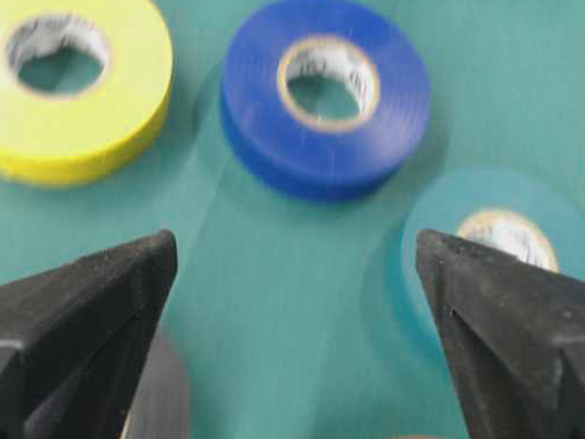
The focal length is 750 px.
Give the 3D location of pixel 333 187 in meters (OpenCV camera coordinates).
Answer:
(0.014, -0.011, 0.252)

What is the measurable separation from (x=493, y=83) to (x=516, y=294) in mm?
211

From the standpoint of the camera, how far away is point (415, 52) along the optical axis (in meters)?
0.276

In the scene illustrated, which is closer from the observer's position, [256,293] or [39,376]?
[39,376]

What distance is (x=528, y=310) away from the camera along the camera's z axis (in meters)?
0.099

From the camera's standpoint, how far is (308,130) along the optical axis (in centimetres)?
25.4

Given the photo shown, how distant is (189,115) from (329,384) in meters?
0.107

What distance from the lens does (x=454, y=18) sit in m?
0.309

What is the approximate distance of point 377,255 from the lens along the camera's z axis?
26.1 centimetres

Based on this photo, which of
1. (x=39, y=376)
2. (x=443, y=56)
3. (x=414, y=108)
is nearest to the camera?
(x=39, y=376)

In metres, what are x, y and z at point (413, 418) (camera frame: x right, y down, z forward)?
(0.039, 0.064, 0.240)

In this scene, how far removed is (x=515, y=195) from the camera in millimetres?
260

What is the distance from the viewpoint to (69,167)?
9.46 inches

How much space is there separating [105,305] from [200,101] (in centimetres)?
16.8

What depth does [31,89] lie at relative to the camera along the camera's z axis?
0.262 m

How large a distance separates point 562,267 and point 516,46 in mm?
105

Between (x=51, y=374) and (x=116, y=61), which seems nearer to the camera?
(x=51, y=374)

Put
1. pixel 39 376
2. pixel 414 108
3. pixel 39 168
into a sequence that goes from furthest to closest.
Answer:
pixel 414 108 → pixel 39 168 → pixel 39 376

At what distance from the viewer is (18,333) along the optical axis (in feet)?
0.302

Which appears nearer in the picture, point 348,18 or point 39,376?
point 39,376

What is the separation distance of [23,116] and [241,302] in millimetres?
91

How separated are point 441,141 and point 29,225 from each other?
0.497 ft

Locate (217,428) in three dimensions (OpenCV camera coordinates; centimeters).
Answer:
(-2.3, 6.4, 22.8)
